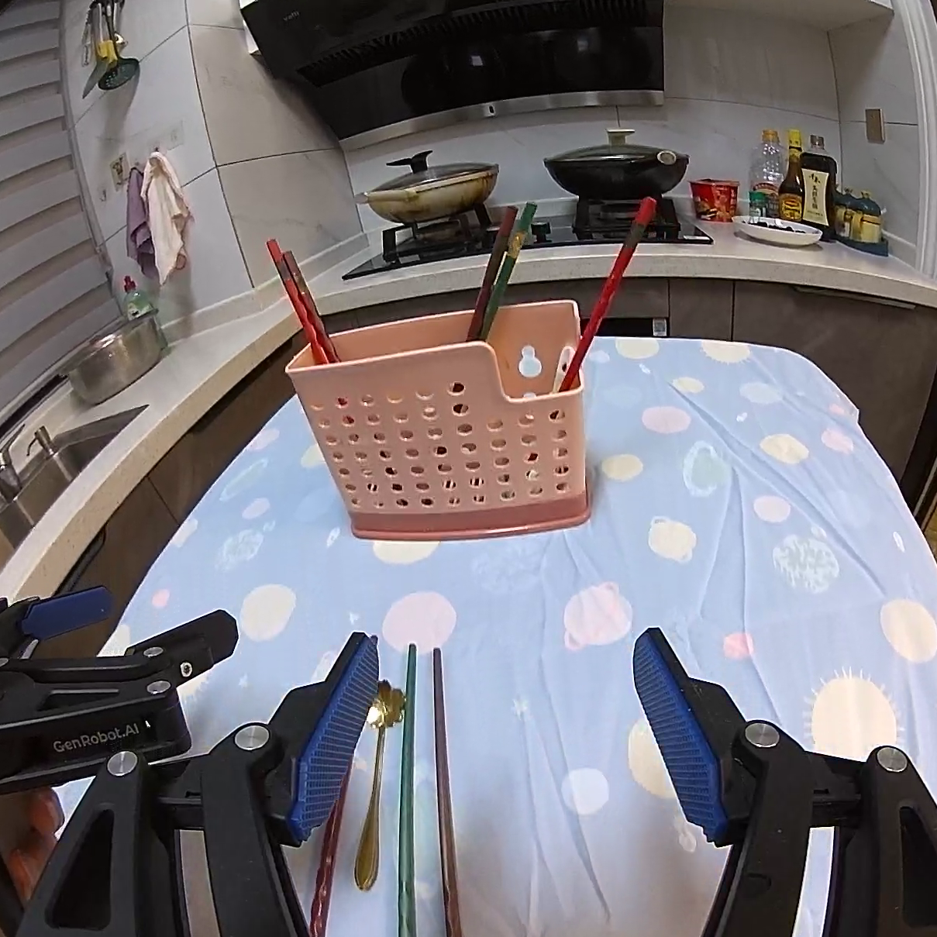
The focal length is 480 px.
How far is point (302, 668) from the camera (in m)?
0.280
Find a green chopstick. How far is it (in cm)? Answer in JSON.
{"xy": [531, 208], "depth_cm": 24.9}
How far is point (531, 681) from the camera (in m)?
0.256
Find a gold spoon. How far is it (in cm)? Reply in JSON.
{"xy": [384, 715], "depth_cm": 24.8}
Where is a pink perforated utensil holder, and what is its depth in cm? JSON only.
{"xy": [432, 439], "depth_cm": 29.4}
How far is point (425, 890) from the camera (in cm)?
17.5
